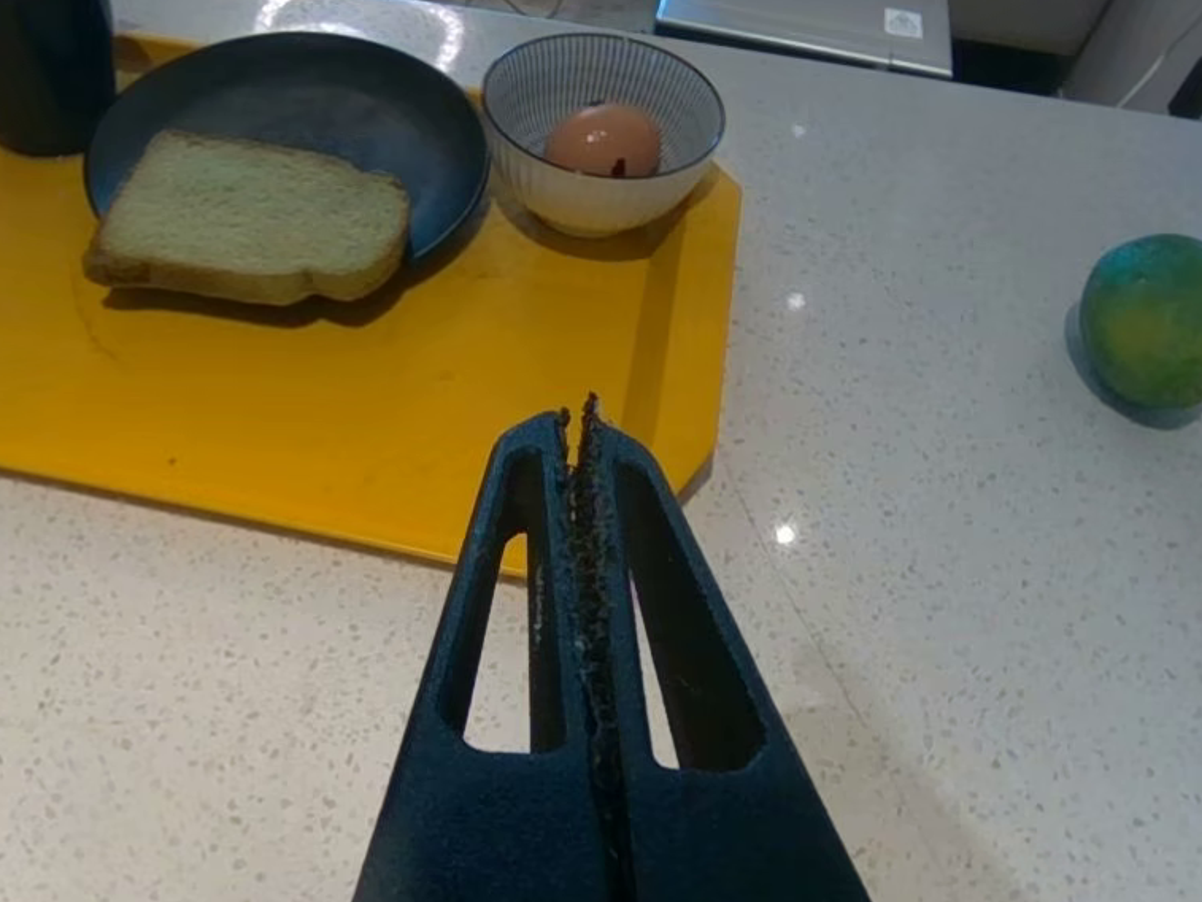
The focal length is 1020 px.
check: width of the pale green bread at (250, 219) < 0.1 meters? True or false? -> false
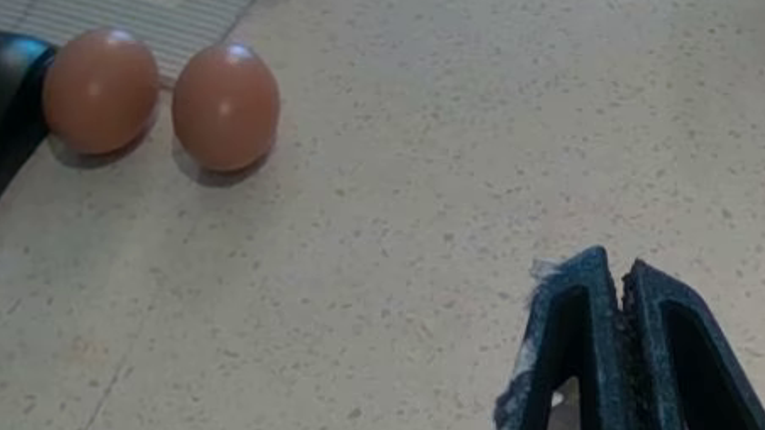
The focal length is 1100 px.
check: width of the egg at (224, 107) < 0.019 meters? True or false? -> false
